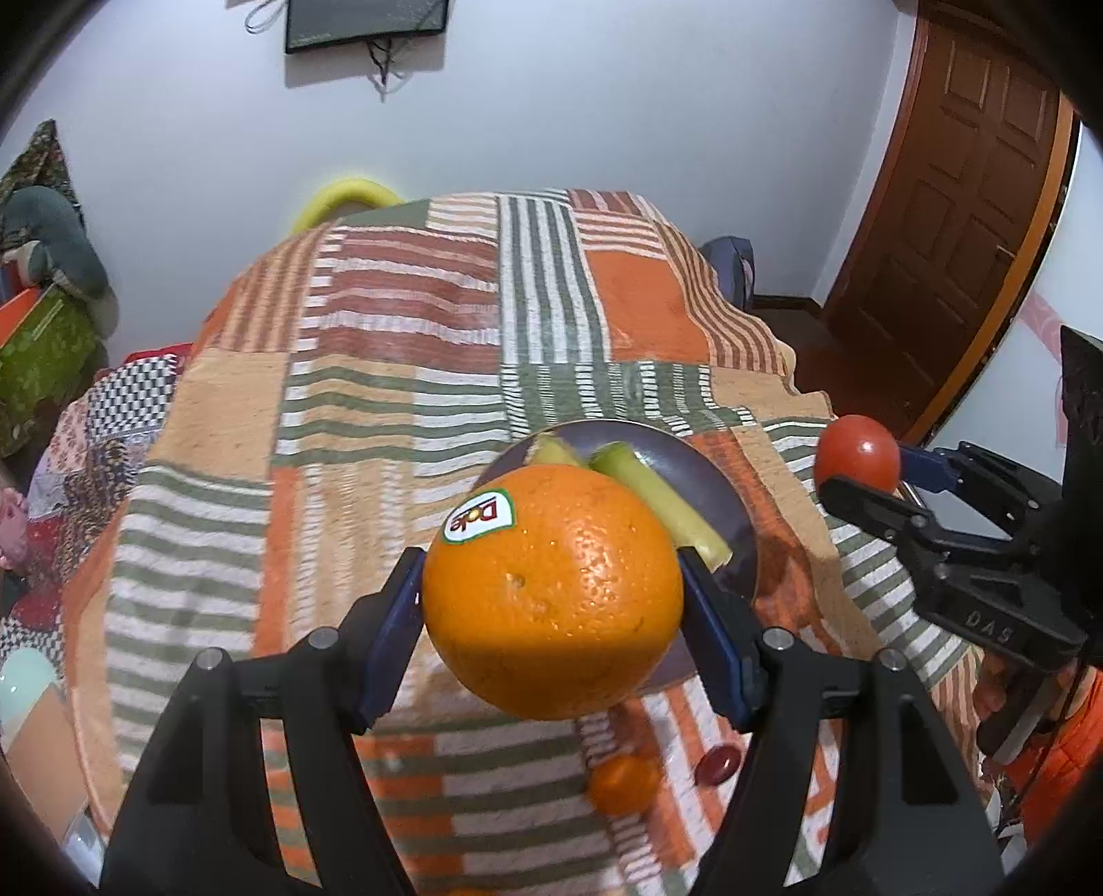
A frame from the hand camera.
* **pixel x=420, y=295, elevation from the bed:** 4.9 centimetres
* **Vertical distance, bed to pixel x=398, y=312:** 4.5 centimetres
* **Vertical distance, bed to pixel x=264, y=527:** 0.0 centimetres
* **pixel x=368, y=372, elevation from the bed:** 2.3 centimetres
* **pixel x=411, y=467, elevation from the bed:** 0.0 centimetres
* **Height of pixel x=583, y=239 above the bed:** 4.7 centimetres
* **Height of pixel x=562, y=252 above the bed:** 4.4 centimetres
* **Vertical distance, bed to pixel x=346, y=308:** 5.8 centimetres
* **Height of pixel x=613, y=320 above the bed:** 1.7 centimetres
